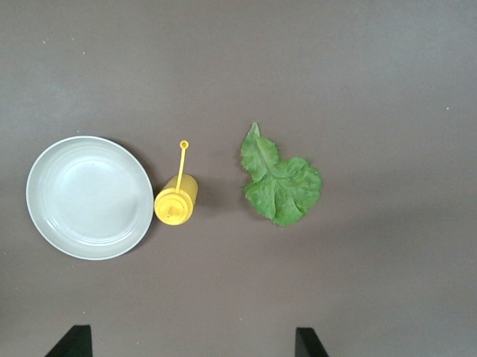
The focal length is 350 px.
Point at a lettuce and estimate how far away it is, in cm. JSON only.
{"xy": [278, 181], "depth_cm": 55.8}
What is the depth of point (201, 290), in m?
0.61
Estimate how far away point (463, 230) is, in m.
0.59
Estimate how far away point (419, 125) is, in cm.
55.0
